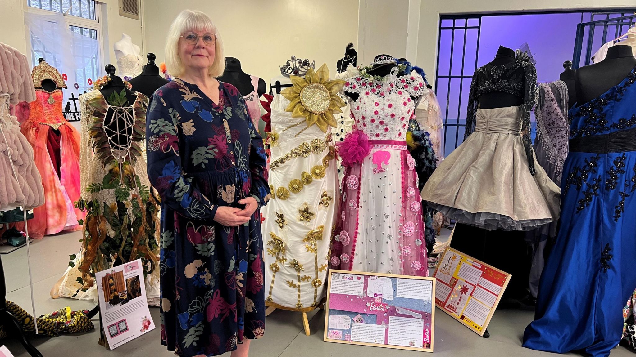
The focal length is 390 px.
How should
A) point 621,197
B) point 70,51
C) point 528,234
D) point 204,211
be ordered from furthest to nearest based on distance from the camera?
point 70,51
point 528,234
point 621,197
point 204,211

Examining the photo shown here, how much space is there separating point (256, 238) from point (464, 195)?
4.39ft

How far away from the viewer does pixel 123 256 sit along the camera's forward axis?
2268 millimetres

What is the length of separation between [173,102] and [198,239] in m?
0.49

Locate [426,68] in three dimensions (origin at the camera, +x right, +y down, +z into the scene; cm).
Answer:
(129, -131, 462)

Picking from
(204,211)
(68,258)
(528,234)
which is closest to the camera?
(204,211)

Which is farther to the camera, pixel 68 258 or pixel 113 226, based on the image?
pixel 68 258

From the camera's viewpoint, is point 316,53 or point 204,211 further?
point 316,53

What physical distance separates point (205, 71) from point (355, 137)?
1.18 meters

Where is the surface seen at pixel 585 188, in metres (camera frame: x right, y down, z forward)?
(1.51, 0.06, 2.19)

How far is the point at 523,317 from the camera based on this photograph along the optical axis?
2.67 meters

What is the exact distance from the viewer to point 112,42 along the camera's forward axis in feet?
20.1

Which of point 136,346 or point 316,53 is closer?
point 136,346

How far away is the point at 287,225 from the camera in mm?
2359

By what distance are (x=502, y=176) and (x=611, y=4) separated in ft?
10.6

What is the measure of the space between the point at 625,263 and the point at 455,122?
3136mm

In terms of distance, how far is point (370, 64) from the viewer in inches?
98.4

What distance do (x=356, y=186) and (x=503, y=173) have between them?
852 mm

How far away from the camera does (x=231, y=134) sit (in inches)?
56.1

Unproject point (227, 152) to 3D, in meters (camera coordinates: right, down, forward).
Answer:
(-0.33, -0.09, 1.40)

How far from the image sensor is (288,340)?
232 cm

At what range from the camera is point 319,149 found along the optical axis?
230cm

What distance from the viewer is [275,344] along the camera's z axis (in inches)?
89.6
